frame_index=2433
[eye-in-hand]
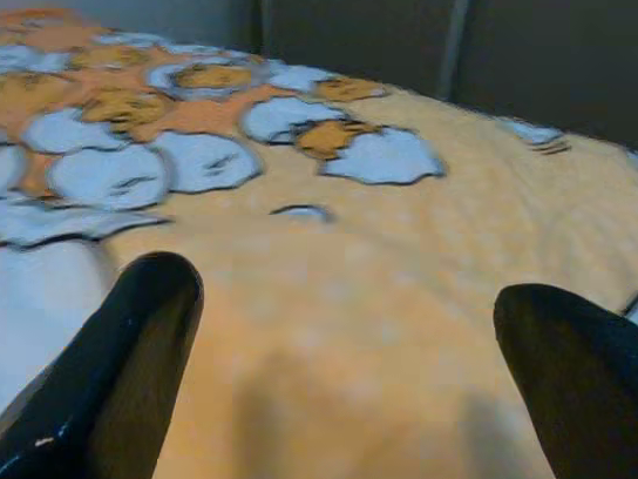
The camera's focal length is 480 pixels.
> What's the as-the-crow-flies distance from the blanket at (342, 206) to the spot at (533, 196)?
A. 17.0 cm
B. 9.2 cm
A
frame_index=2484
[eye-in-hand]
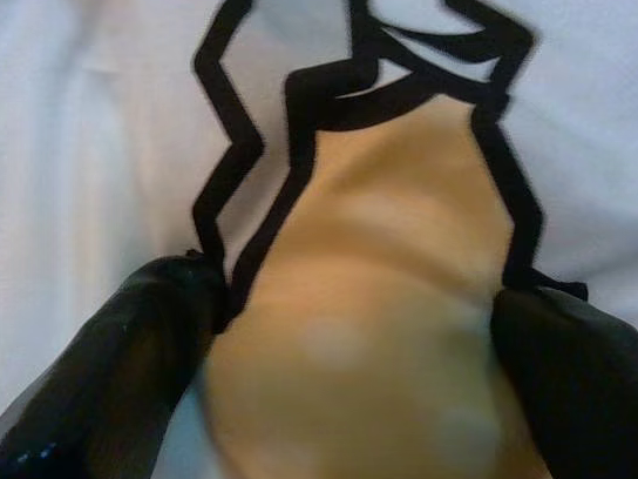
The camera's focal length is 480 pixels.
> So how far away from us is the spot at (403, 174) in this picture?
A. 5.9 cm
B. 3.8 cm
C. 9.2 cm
C
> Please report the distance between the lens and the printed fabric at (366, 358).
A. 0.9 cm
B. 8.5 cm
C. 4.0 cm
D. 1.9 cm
B
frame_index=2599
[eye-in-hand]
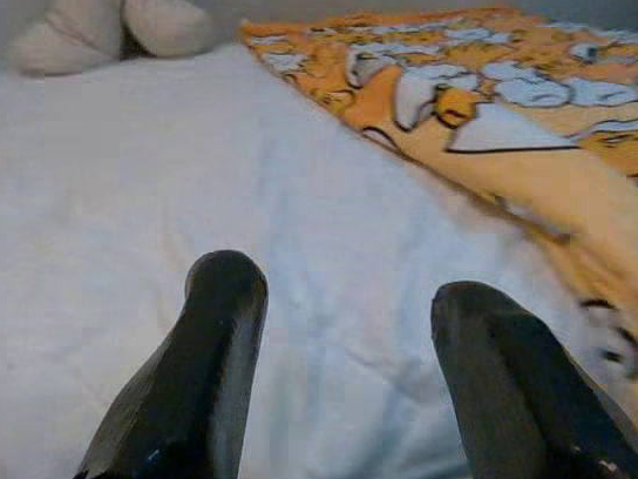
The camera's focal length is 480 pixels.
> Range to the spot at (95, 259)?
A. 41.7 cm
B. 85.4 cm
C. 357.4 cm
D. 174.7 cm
A
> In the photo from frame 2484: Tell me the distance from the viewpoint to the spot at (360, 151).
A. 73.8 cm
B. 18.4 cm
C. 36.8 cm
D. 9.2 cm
D
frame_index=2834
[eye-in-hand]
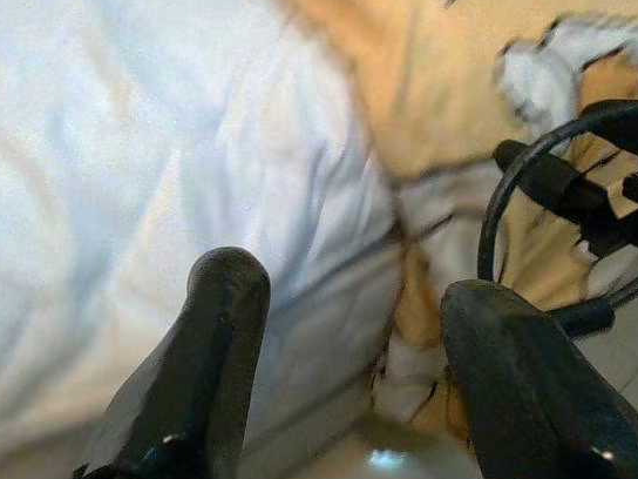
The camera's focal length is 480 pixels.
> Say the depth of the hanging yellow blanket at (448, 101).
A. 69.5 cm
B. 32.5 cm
B
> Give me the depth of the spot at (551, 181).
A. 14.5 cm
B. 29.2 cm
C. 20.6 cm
B
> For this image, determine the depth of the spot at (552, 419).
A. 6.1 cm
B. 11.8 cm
A
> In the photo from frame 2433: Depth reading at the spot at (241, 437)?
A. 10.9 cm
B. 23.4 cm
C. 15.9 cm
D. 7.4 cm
C
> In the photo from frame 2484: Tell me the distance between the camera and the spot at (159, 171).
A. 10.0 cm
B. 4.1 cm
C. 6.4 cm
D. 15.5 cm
A
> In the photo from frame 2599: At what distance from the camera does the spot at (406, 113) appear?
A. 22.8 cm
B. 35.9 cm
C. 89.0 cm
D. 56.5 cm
D
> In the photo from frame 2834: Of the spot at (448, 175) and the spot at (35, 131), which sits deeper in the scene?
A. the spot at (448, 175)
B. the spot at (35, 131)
A
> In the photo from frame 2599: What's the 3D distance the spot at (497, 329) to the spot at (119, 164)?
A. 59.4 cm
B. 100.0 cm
A
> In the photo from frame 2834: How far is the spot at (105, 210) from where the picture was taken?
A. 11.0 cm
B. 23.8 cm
B
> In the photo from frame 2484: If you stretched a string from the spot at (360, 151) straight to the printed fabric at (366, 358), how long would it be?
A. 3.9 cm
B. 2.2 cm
A
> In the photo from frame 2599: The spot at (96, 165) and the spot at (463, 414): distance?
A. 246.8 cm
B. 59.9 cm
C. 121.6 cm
B
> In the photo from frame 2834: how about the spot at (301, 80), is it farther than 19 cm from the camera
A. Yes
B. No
A
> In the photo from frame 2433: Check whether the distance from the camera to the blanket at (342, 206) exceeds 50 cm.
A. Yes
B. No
B
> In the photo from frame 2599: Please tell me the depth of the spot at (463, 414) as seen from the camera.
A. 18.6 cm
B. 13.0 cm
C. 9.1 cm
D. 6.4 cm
C
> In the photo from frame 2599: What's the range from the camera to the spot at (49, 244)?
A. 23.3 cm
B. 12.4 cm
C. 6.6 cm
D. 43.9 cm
D
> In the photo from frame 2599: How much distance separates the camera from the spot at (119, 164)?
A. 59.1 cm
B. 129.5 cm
A
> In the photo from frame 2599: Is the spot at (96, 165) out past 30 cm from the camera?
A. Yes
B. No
A
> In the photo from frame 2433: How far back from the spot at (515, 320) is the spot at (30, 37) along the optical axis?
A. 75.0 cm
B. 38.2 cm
A
